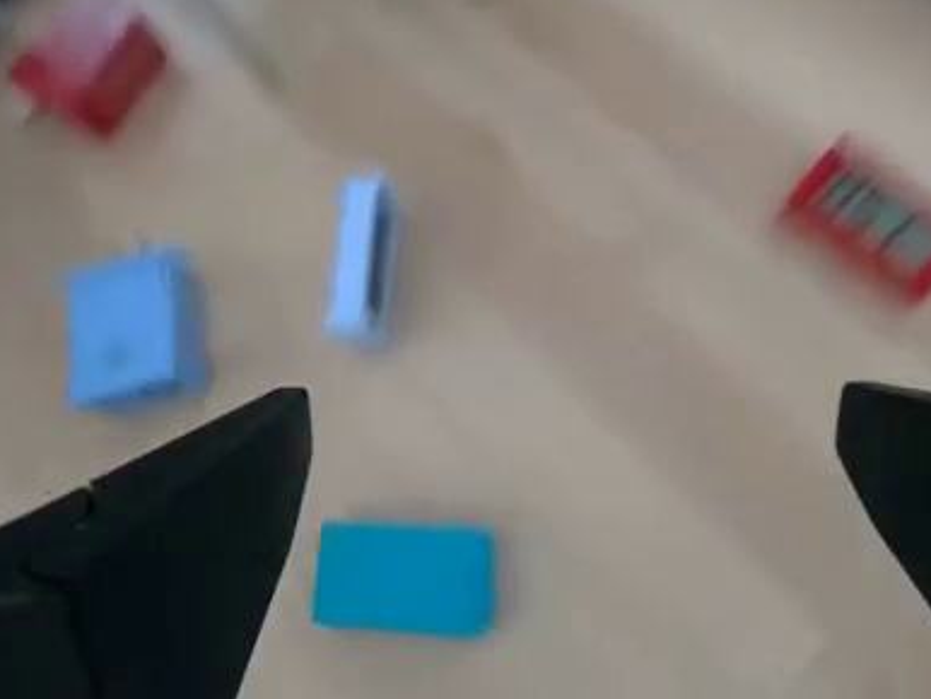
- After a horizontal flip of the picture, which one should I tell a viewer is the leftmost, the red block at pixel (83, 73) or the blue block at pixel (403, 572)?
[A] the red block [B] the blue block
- [B] the blue block
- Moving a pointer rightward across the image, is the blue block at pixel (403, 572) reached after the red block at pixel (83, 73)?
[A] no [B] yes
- [B] yes
